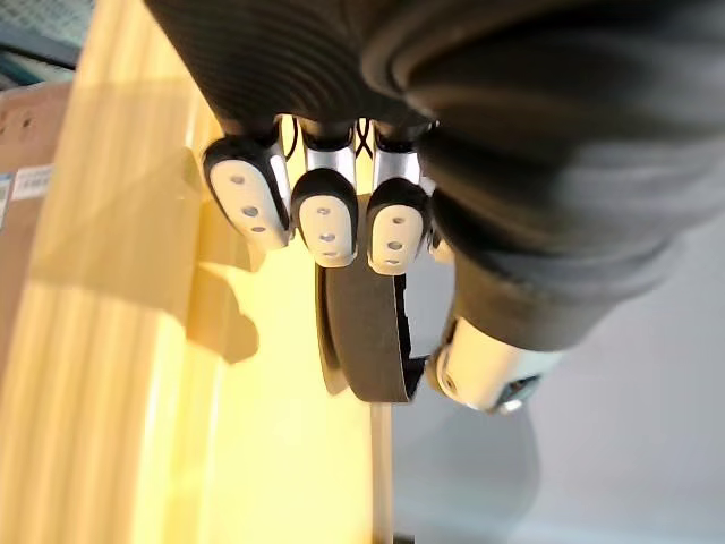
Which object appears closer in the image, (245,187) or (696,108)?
(696,108)

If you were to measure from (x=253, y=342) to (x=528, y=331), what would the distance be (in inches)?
4.40

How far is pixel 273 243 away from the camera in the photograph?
114 millimetres

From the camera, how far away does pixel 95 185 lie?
109 millimetres

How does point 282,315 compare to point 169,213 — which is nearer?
point 169,213

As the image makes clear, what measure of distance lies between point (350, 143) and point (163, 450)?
4.22 inches

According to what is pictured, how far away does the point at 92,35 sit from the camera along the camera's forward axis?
0.118 metres

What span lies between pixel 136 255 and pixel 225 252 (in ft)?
0.086

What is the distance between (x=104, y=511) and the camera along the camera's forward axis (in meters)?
0.081

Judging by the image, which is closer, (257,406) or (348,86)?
(348,86)

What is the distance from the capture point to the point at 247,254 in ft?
0.447

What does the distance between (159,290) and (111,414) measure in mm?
35

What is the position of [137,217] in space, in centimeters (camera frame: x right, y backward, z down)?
(-7.3, -10.7, -2.1)

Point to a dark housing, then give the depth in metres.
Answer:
[363,329], 0.200 metres

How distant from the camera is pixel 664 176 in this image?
0.144 ft

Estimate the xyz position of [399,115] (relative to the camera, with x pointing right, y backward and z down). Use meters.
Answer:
(0.007, -0.075, -0.037)

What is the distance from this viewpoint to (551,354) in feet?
0.217

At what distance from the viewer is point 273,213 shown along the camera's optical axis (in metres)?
0.102
